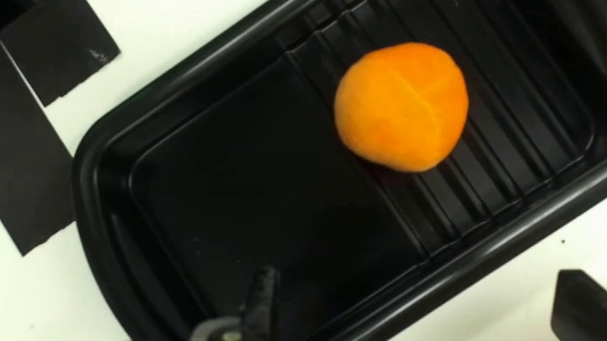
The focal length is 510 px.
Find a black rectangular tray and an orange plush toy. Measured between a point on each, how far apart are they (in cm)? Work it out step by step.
Black rectangular tray: pixel (536, 229), depth ≈ 21.8 cm
Orange plush toy: pixel (403, 108), depth ≈ 20.2 cm
Difference across the image ≈ 7.7 cm
Depth difference = 21.8 - 20.2 = 1.6 cm
Straight-line distance = sqrt(difference across the image^2 + depth difference^2) = sqrt(7.7^2 + 1.6^2) = 7.9 cm
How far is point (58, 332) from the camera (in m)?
0.261
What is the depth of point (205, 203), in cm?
25.3
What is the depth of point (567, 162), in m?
0.240
